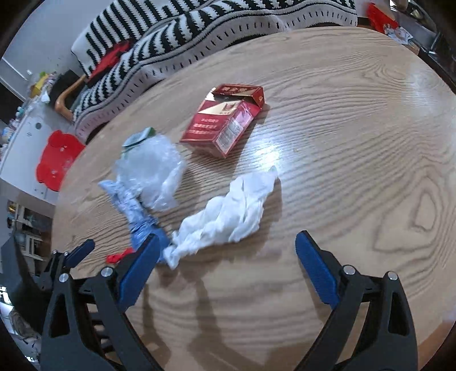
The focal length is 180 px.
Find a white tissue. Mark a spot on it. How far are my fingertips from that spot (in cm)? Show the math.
Where the fingertips would meet: pixel (230, 235), depth ≈ 12.9 cm
White tissue: pixel (228, 217), depth ≈ 12.5 cm
Ahead = object depth - fingertip depth = 12.5 - 12.9 = -0.4 cm
Right of the fingertips ≈ -0.1 cm
Down from the fingertips ≈ -1.5 cm
Total distance = sqrt(ahead^2 + right^2 + down^2) = sqrt((-0.4)^2 + (-0.1)^2 + (-1.5)^2) = 1.6 cm
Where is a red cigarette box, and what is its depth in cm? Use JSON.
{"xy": [228, 120], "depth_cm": 15.5}
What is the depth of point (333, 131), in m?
0.141
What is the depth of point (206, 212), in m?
0.134
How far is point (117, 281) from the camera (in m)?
0.061
